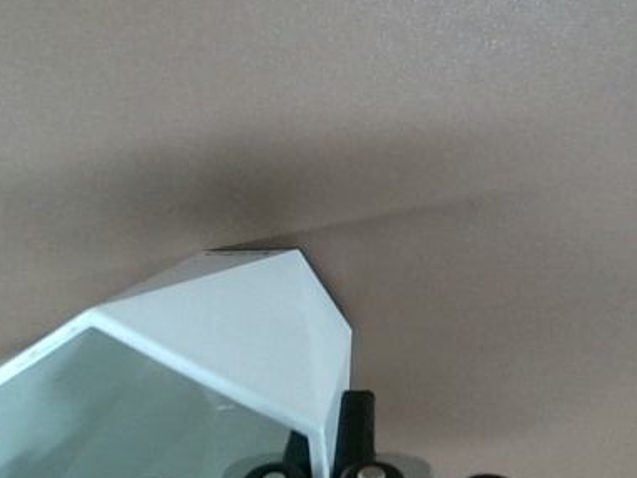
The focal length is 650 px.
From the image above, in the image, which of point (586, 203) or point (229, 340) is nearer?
point (229, 340)

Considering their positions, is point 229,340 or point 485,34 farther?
point 485,34

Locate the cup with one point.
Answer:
(176,373)

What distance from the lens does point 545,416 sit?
217 millimetres

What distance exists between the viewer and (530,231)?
202 millimetres

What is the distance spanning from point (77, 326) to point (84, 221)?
3.26 inches

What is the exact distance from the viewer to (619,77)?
0.19 m

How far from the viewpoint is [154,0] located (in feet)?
0.65

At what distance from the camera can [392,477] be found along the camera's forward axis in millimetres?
120

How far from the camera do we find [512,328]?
0.691 ft

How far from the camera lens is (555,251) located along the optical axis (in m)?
0.20

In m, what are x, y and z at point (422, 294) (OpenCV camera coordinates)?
(0.034, 0.018, 0.211)

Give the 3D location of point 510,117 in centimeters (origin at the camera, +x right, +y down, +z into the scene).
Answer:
(6.0, -3.8, 19.4)

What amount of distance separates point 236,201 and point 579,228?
110 mm

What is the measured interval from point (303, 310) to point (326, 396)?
0.03 m

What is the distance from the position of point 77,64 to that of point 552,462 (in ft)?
0.67

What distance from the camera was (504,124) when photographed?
7.66 inches
